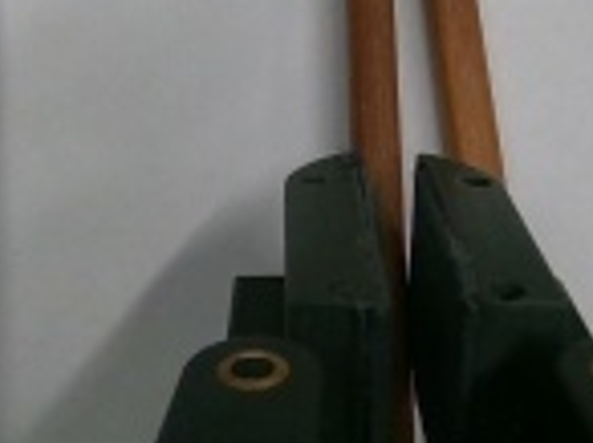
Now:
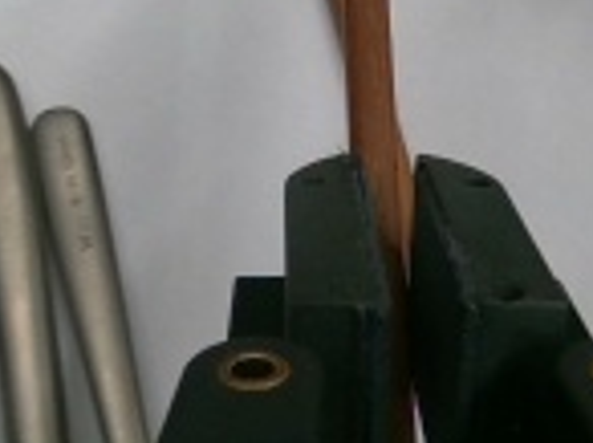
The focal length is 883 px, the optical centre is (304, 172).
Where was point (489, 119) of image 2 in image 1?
out of view
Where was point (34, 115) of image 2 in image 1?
out of view
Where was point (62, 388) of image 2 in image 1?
out of view
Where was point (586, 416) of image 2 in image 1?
on the gripper
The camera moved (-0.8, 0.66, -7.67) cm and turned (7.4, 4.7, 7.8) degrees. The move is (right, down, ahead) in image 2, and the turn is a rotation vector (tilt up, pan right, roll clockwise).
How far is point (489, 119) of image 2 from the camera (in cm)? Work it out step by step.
In image 1: out of view, so can't triangulate
Depth by eye ≈ 21.7 cm
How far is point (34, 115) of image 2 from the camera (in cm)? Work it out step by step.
In image 1: out of view, so can't triangulate
Depth by eye ≈ 19.8 cm
